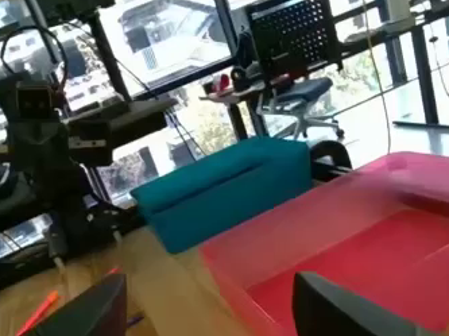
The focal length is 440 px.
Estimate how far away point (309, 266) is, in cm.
46.6
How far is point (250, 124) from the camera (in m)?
2.63
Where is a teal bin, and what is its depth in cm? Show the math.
Position in the image: (248, 178)
Edges: (149, 224), (309, 151)
Apparent span = sqrt((309 - 149)^2 + (224 - 151)^2) = 176 px
Physical span ≈ 25.6 cm
Distance = focal length * physical span / apparent span = 440 * 25.6 / 176 = 64.0 cm
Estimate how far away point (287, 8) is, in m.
2.18
